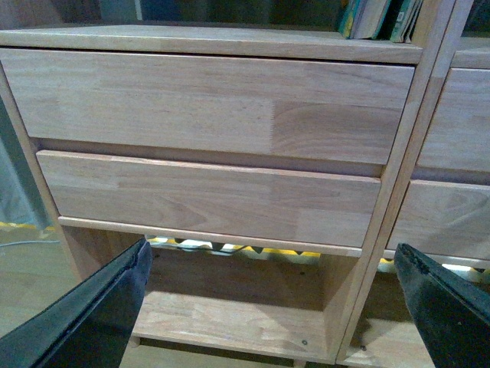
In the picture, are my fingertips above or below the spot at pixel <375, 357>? Above.
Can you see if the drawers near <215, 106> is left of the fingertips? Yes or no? Yes.
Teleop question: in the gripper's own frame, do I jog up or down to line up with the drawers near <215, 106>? Down.
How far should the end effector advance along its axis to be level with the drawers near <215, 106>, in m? Roughly 0.333 m.
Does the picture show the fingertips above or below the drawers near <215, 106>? Below.
